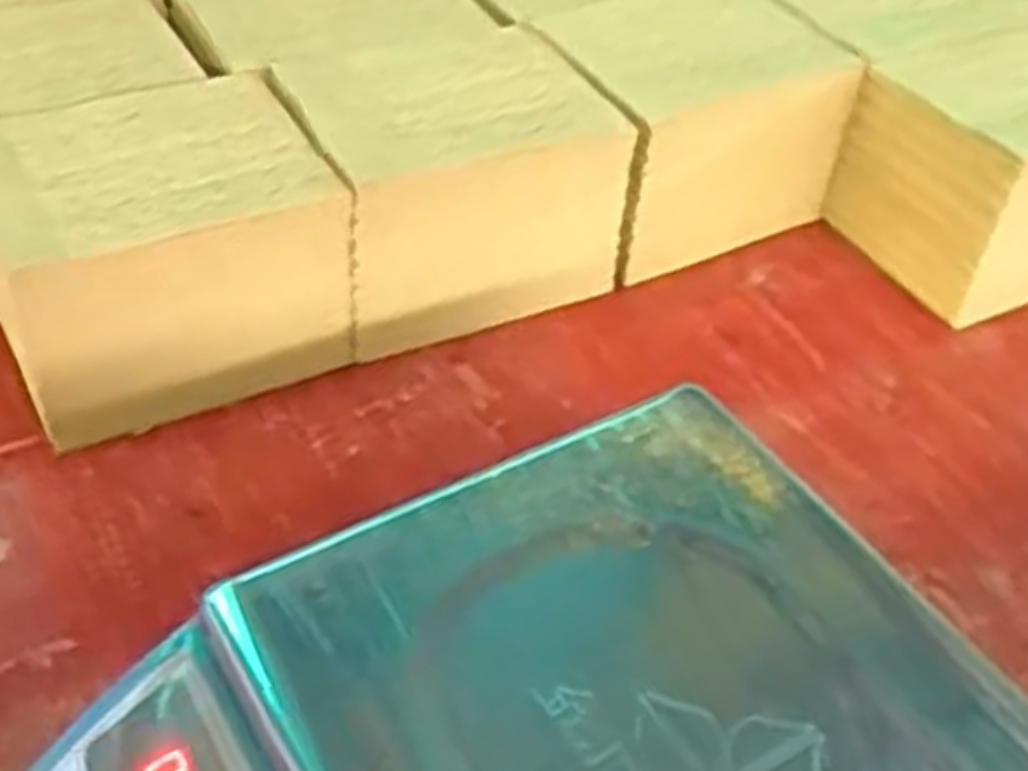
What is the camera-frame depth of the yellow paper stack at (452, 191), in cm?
70.0
